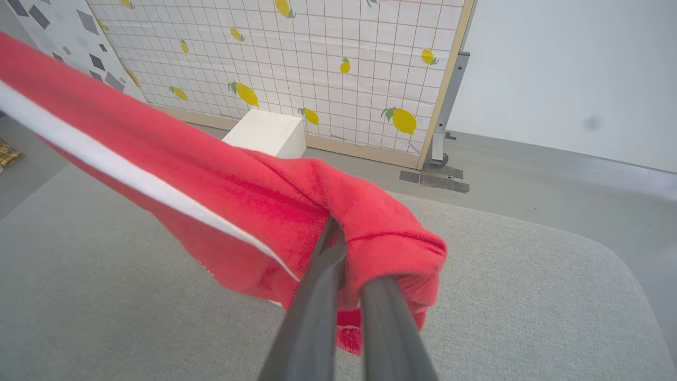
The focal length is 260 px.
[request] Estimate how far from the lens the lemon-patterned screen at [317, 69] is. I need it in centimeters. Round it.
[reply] about 82 centimeters
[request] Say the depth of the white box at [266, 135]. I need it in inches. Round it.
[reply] about 36 inches
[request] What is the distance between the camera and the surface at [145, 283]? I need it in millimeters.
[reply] about 351 millimeters
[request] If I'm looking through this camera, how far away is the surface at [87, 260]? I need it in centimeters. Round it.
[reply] about 38 centimeters
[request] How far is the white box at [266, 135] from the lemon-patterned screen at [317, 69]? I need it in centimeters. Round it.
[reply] about 28 centimeters
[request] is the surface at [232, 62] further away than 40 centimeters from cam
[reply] yep
